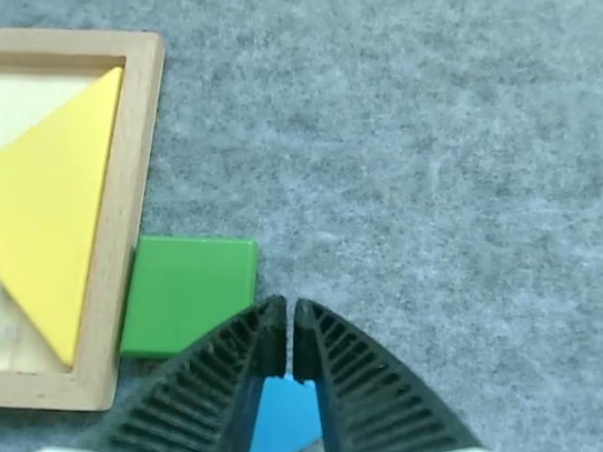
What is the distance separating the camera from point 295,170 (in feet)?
0.543

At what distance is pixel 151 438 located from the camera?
8.4 centimetres

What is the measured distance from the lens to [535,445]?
139 millimetres

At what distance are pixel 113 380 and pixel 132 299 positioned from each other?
2.3cm

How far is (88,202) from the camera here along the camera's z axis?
0.508 ft

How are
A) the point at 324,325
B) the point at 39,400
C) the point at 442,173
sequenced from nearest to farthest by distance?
the point at 324,325, the point at 39,400, the point at 442,173

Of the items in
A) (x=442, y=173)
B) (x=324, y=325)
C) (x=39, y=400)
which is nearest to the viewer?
(x=324, y=325)

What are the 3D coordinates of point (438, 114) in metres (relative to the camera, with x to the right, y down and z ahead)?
(0.047, -0.038, 0.169)

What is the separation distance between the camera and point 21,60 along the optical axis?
0.174m

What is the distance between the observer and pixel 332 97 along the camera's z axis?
173 millimetres

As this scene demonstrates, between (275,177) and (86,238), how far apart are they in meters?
0.060

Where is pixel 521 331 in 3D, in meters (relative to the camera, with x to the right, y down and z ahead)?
(0.066, 0.031, 0.148)

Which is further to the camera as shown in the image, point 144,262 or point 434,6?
point 434,6

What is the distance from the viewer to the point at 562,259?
0.154m

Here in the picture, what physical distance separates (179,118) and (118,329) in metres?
0.072

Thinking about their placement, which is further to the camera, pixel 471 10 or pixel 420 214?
pixel 471 10

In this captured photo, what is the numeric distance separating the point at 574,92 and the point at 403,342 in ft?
0.345

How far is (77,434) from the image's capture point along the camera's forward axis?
14.5 cm

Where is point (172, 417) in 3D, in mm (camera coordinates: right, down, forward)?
(-22, 33, 88)

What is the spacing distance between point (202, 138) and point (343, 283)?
68mm

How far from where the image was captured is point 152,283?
5.82 inches

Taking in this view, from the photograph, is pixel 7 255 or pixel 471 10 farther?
pixel 471 10

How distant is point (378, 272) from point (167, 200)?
7.2cm
